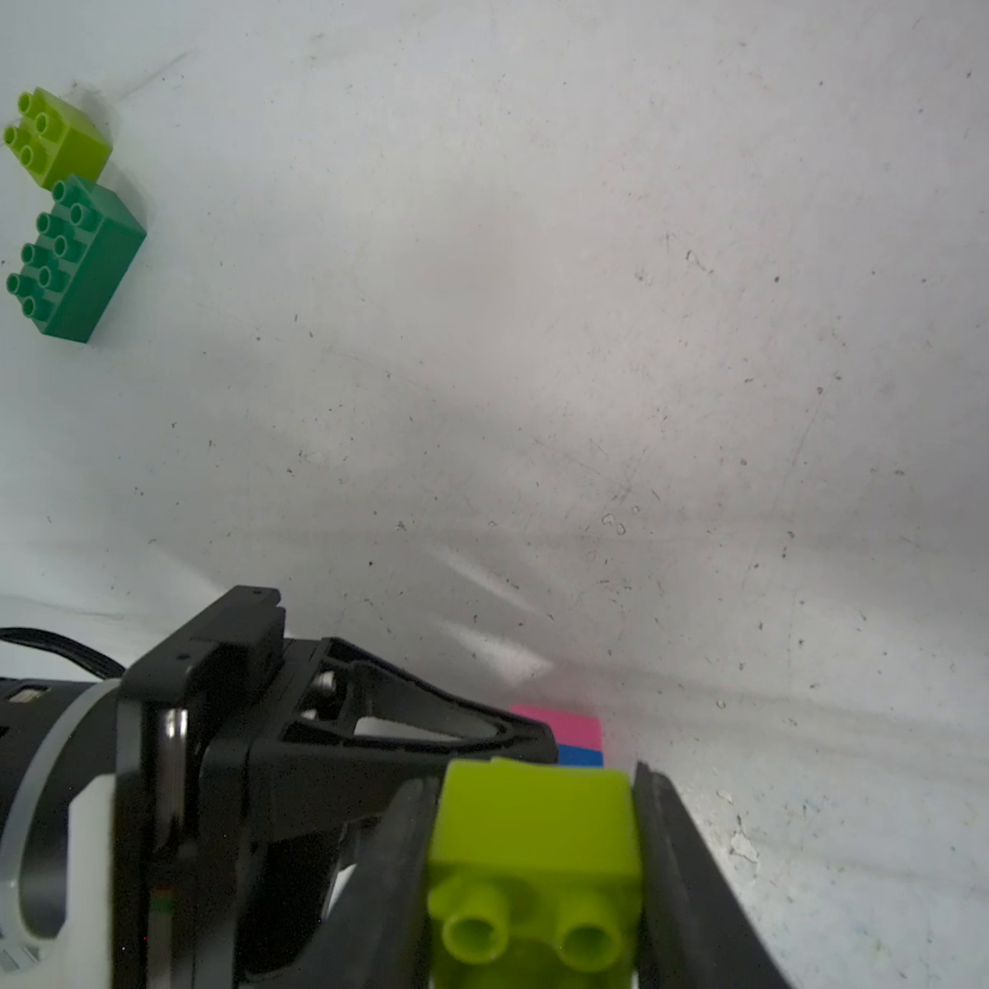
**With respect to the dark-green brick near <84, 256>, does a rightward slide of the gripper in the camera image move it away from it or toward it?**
Away from it

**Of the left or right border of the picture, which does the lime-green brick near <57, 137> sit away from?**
Right

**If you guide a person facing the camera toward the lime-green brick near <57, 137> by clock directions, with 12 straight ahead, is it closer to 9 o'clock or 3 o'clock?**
3 o'clock

